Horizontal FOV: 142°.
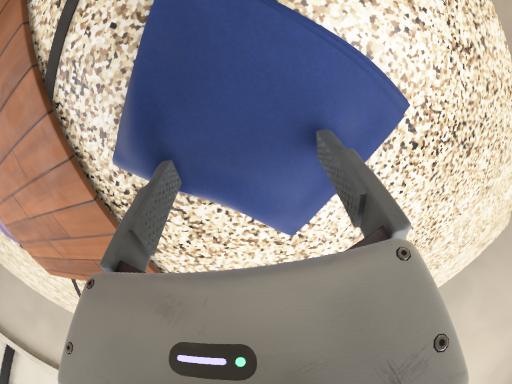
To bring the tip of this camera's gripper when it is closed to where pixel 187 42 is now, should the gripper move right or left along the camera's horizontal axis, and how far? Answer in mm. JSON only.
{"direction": "left", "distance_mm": 34}

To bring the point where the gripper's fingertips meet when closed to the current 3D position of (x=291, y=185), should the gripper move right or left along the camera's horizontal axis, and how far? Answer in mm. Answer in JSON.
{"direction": "right", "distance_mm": 39}

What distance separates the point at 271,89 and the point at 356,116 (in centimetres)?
6.8

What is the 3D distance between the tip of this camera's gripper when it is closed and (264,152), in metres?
0.020

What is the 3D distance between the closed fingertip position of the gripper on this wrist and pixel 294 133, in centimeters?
4.1

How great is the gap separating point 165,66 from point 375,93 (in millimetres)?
150

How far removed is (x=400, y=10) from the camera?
0.082 m

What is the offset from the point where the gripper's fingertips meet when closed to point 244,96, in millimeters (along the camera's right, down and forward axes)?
(1, -40, -16)

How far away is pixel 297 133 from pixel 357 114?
50mm

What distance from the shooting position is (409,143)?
154mm

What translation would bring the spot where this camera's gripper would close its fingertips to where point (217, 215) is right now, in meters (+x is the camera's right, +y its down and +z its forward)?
(-0.029, 0.048, 0.057)

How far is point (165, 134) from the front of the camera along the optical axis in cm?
14.0

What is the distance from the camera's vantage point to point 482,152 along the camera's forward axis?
0.155 metres

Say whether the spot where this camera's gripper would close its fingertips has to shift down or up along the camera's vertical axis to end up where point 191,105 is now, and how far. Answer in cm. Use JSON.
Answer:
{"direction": "up", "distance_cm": 3.5}

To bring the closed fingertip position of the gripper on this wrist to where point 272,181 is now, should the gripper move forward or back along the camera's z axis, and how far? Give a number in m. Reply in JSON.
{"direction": "forward", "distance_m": 0.029}

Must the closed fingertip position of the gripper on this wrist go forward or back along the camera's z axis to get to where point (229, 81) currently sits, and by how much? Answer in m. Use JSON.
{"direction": "back", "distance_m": 0.023}

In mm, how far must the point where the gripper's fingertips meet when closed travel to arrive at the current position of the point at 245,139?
15

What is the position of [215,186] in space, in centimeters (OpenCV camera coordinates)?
(-3.4, -0.5, 16.9)

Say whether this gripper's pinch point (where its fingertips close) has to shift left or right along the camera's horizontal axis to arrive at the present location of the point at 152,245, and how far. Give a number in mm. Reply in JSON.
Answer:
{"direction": "left", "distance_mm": 48}

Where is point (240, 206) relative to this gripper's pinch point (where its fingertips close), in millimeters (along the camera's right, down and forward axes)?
(-5, 37, 36)
